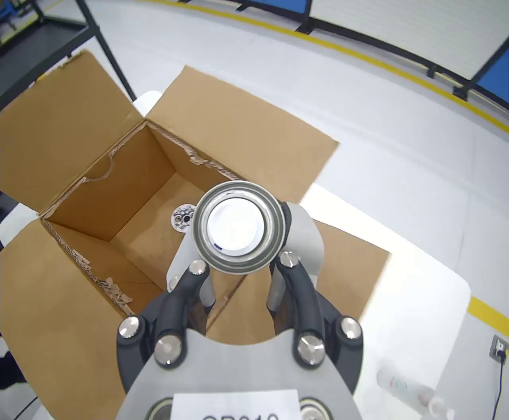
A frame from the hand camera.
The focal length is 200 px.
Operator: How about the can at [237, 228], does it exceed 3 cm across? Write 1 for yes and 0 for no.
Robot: 1
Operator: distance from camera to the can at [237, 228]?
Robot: approximately 9.6 cm
